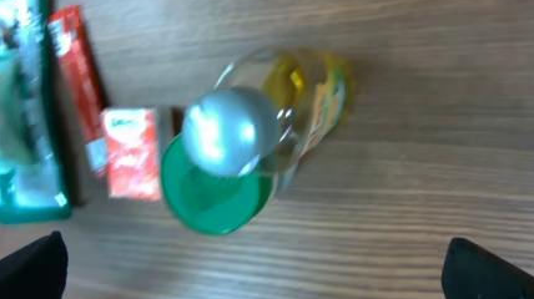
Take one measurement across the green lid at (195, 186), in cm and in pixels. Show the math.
Actual span ≈ 6.3 cm
Edge pixels: (161, 169), (254, 215)
Span in pixels = √((254 - 161)² + (215 - 169)²) = 104 px
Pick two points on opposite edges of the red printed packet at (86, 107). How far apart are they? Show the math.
Actual span ≈ 15.0 cm
Edge pixels: (61, 10), (104, 172)
Span in pixels = √((104 - 61)² + (172 - 10)²) = 168 px
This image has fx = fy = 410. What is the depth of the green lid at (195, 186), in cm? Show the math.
Distance from the camera = focal length · actual span / span in pixels = 410 · 6.3 / 104 = 24.8 cm
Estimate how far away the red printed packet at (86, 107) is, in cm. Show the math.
Distance from the camera = focal length · actual span / span in pixels = 410 · 15.0 / 168 = 36.6 cm
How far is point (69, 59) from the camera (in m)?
0.358
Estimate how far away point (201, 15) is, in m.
0.317
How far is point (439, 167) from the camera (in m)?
0.266
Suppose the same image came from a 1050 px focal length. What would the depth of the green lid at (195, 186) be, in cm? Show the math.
Distance from the camera = focal length · actual span / span in pixels = 1050 · 6.3 / 104 = 63.6 cm
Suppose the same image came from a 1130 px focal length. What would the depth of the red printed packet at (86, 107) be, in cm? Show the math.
Distance from the camera = focal length · actual span / span in pixels = 1130 · 15.0 / 168 = 100.9 cm
